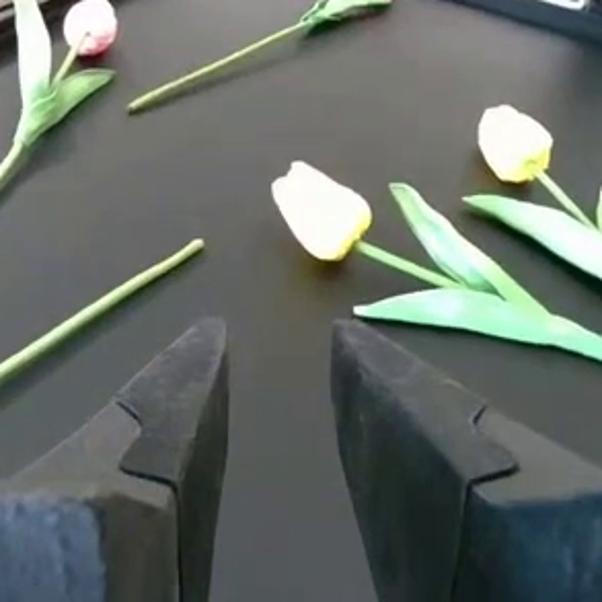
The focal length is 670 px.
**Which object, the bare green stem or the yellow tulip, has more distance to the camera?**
yellow tulip

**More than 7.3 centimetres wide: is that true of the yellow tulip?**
no

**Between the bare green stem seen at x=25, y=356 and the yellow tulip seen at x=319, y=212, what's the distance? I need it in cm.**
13.1

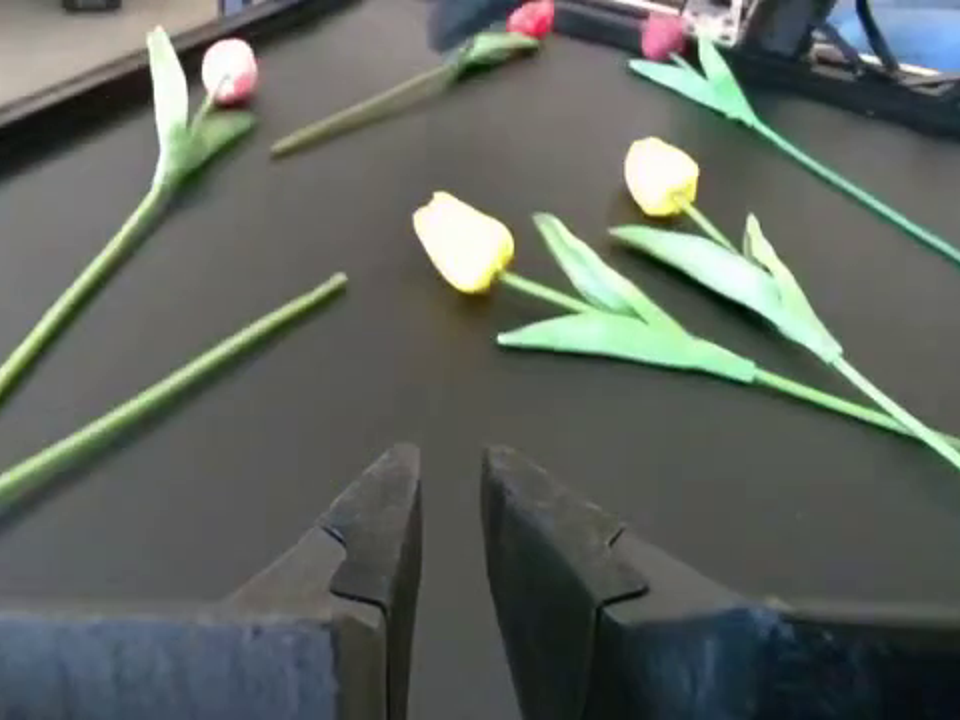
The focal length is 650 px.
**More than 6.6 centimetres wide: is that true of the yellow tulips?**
no

